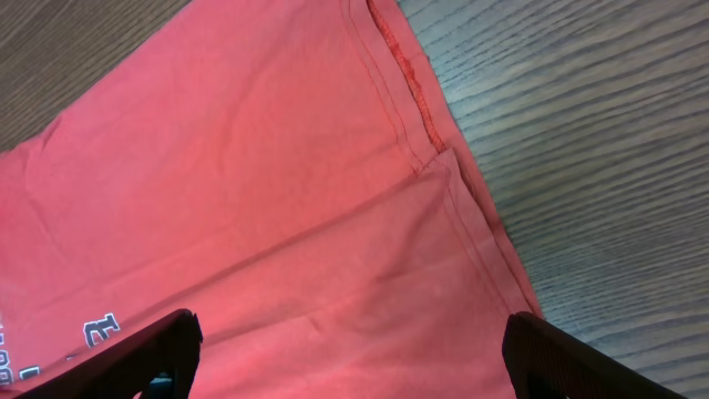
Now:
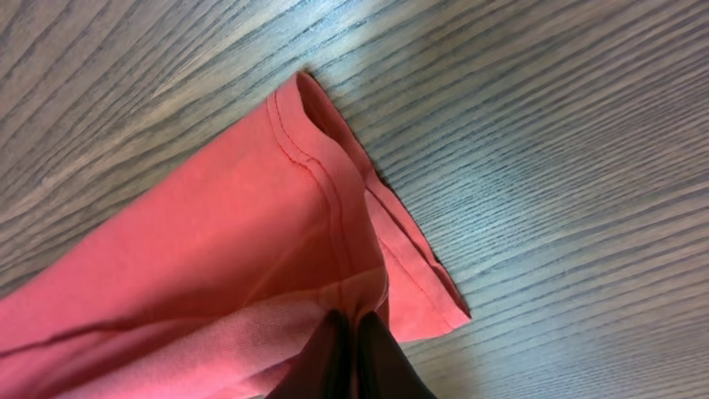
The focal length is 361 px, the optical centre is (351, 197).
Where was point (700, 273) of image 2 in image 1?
out of view
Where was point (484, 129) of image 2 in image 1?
[598, 203]
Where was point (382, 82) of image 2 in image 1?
[518, 157]
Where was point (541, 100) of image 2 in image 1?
[649, 186]
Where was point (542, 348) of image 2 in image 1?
out of view
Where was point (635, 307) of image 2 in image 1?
out of view
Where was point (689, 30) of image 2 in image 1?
out of view
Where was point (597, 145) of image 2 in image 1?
[704, 232]
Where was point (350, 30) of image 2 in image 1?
[500, 118]
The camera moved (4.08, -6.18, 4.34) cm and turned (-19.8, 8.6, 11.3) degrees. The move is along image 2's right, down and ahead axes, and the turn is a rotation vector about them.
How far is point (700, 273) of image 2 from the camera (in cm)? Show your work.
In image 1: out of view, so can't triangulate
Depth ≈ 19.1 cm
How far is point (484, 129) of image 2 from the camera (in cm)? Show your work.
In image 1: (598, 203)
Lens distortion: small
With the camera's turn undone = (598, 203) rotated by (19.8, -8.6, -11.3) degrees = (525, 35)
Disparity in y = 35 − 129 = -94 px
Pixels from centre = 35 − 197 = -162 px
Depth = (focal length × move down − pixels from centre × move ahead) ÷ disparity = (361 × (-6.18) − (-162) × 4.34) ÷ (-94) = (-2230.98 − (-703.08)) ÷ (-94) = -1527.9 ÷ (-94) = 16.3 cm
